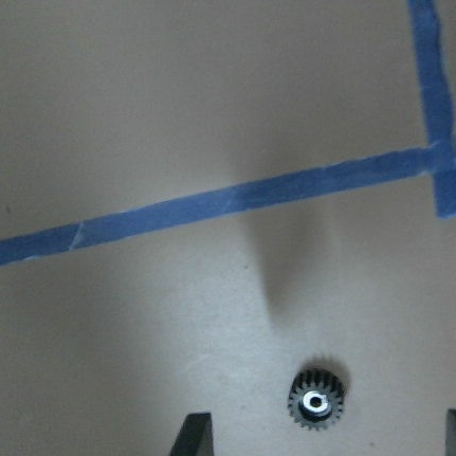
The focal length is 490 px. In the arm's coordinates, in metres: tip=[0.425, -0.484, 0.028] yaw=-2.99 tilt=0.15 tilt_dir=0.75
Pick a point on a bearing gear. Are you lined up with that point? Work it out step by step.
Bearing gear: pixel (316, 402)
Going straight down, the gripper lands at: (331, 388)
Gap right in the image ≈ -0.005 m
Gap up in the image ≈ -0.006 m
Image right, in the arm's axes = (cos(yaw), sin(yaw)) = (cos(-2.99), sin(-2.99)) = (-0.989, -0.151)
Image up, in the arm's axes = (-sin(yaw), cos(yaw)) = (0.151, -0.989)
Move = gap right × image right + gap up × image up = -0.005 × (-0.989, -0.151) + (-0.006) × (0.151, -0.989) = (0.004, 0.007) m
New position = tip + move = (0.425, -0.484) + (0.004, 0.007) = (0.429, -0.477) m
Length of the move = √(0.004² + 0.007²) = 0.008 m
Lined up (within 0.02 m)? 0.008 < 0.02, so yes
